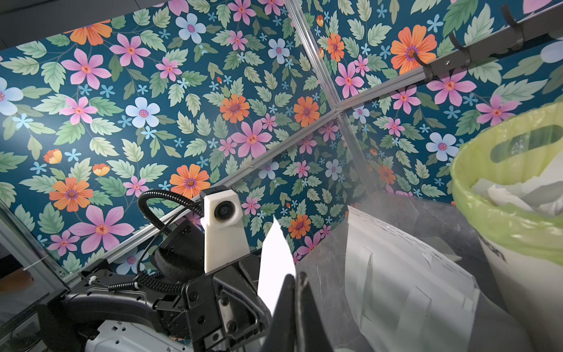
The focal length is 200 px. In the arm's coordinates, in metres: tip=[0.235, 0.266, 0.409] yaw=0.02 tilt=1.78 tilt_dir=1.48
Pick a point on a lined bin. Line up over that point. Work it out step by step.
Lined bin: pixel (503, 219)
Where the gripper would land: (291, 283)
Offset right in the image ≈ 0.164 m
Offset up in the image ≈ 0.085 m
Image right, in the arm's axes = (cos(yaw), sin(yaw)) = (cos(0.02), sin(0.02)) = (1.000, 0.020)
Image up, in the arm's axes = (-sin(yaw), cos(yaw)) = (-0.020, 1.000)
Move = offset right × image right + offset up × image up = 0.164 × (1.000, 0.020) + 0.085 × (-0.020, 1.000) = (0.162, 0.088) m
Goal = tip + move = (0.235, 0.266) + (0.162, 0.088) = (0.397, 0.354) m
Length of the move = √(0.162² + 0.088²) = 0.184 m
Lined up already (within 0.02 m)? 0.184 ≥ 0.02, so no
